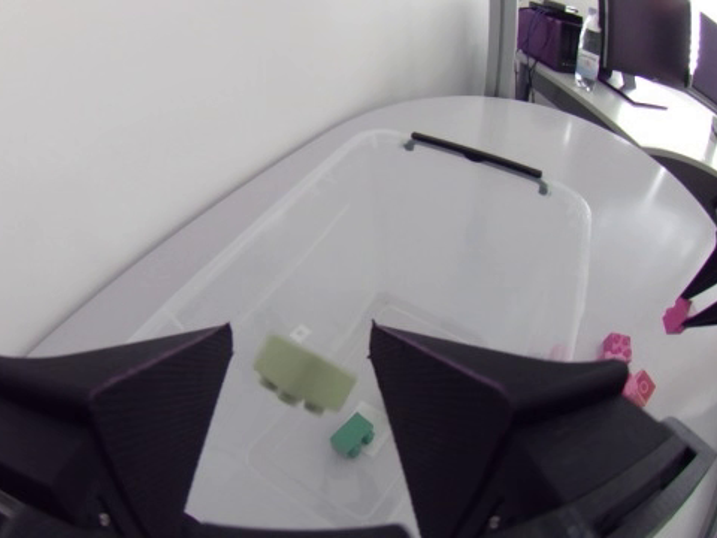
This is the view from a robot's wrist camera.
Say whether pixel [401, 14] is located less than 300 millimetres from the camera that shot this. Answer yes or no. No.
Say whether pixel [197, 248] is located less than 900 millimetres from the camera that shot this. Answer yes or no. Yes.
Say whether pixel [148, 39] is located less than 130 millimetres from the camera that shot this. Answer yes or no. No.
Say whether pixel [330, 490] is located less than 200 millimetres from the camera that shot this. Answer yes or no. No.
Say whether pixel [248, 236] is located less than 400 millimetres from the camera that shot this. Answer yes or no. Yes.
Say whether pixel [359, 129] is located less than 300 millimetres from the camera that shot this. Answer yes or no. No.
